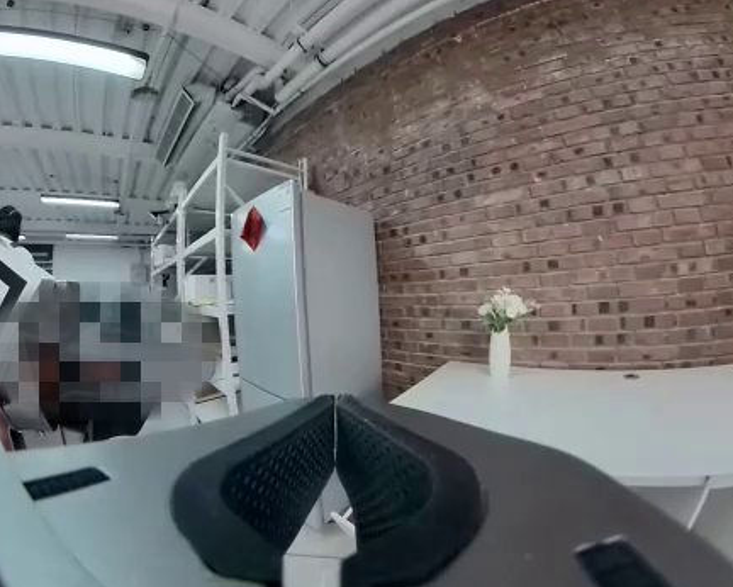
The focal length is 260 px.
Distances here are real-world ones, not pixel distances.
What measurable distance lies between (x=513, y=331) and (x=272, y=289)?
0.995m

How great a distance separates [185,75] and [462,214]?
96.41 inches

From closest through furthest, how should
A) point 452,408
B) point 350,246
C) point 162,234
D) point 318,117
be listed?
1. point 452,408
2. point 350,246
3. point 318,117
4. point 162,234

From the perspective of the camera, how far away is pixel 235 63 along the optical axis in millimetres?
1452

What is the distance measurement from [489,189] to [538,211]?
0.226 metres

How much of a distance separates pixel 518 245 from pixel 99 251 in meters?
6.756

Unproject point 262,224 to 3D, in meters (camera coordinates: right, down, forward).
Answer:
(-0.430, -0.284, 0.986)

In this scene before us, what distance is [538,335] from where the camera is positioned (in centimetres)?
94.4

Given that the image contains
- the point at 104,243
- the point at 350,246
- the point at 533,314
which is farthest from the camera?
the point at 104,243

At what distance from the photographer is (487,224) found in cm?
103.9

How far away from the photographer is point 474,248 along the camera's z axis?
3.561ft

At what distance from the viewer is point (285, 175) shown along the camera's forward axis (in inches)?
61.78

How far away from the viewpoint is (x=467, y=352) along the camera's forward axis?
1131 mm

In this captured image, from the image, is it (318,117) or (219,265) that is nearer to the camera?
(219,265)

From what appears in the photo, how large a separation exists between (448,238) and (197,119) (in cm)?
231.3

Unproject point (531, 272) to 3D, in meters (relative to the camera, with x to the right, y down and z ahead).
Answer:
(0.661, -0.077, 0.948)

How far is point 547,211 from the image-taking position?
88.7 cm

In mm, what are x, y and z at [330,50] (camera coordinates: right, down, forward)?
(-184, -1456, 1159)

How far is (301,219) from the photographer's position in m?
0.912

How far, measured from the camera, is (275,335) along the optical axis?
968 mm

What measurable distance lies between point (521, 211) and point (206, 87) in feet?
7.958

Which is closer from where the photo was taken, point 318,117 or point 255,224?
point 255,224

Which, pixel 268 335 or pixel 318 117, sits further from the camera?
pixel 318 117
